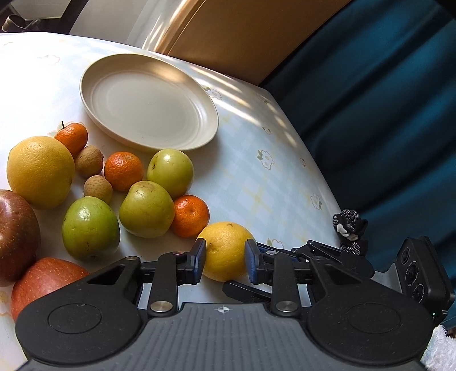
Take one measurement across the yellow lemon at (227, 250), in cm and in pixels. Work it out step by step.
Real size ≈ 4.9 cm
Endpoints: (223, 221), (231, 279)
Size in pixels = √((231 - 223)² + (279 - 221)²) = 59 px
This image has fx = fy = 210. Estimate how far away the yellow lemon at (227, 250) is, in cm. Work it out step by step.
Depth = focal length · real size / size in pixels = 210 · 4.9 / 59 = 17.4 cm
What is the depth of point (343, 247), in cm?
37.3
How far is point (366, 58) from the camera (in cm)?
41.0
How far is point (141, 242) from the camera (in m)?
0.17
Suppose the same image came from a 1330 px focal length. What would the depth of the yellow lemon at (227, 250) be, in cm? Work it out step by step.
Depth = focal length · real size / size in pixels = 1330 · 4.9 / 59 = 110.5 cm
